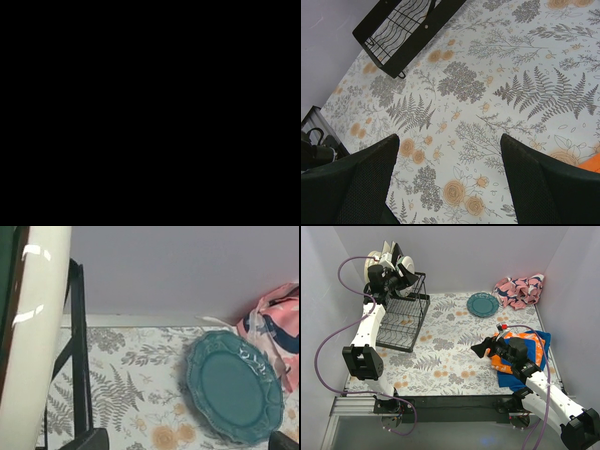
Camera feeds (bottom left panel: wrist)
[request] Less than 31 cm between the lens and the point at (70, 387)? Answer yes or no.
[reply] No.
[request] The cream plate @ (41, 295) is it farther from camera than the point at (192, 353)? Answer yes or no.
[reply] No.
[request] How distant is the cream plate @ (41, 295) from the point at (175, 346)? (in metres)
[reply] 0.528 m.
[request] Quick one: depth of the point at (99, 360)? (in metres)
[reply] 0.561 m.
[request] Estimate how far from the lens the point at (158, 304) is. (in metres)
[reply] 0.649 m.
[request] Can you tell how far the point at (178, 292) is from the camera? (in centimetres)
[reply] 63.4 cm.
